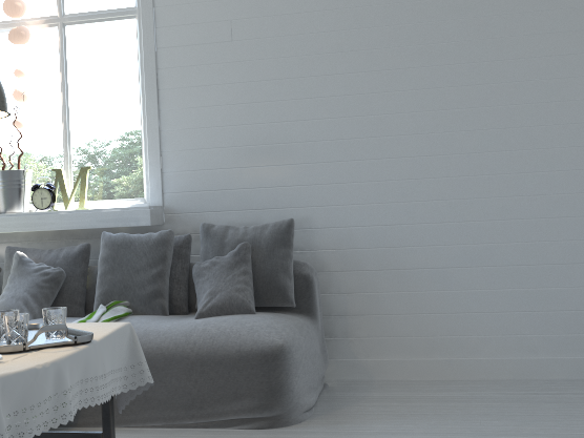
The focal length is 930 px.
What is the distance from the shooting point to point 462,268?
6214 millimetres

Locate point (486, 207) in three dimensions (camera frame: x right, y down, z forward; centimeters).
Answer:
(126, -8, 618)

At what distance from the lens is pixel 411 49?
6232 mm

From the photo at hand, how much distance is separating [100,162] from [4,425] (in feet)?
13.7

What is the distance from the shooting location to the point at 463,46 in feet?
20.3

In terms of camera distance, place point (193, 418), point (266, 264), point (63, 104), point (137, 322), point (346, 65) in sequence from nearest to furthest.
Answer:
point (193, 418) < point (137, 322) < point (266, 264) < point (346, 65) < point (63, 104)

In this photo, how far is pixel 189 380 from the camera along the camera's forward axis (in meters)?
5.11

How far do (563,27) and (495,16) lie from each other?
16.9 inches

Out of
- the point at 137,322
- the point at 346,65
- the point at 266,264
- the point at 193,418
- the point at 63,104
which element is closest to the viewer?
the point at 193,418

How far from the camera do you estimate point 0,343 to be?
11.3ft

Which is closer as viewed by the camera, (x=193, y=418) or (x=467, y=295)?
(x=193, y=418)

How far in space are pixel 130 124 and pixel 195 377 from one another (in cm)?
229

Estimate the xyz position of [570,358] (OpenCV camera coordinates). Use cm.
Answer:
(175, 87, 609)

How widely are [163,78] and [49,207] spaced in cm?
122

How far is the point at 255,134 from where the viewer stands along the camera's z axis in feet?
21.1

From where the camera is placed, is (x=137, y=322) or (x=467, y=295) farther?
(x=467, y=295)

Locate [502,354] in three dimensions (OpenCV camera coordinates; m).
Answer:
(1.35, 0.87, 6.19)

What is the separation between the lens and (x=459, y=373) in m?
6.22

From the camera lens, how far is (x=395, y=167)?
20.6 ft

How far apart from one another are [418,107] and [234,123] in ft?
4.13

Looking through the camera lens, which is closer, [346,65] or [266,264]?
[266,264]

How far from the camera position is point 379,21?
6263 millimetres

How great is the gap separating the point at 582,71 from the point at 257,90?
83.3 inches
